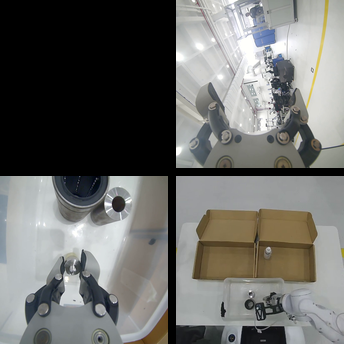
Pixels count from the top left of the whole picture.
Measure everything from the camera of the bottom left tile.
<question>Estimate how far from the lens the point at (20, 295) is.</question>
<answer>155 mm from the camera.</answer>
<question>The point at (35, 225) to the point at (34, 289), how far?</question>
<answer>It's about 133 mm.</answer>
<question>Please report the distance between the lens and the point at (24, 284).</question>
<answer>147 mm.</answer>
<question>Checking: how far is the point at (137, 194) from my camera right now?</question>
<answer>136 mm from the camera.</answer>
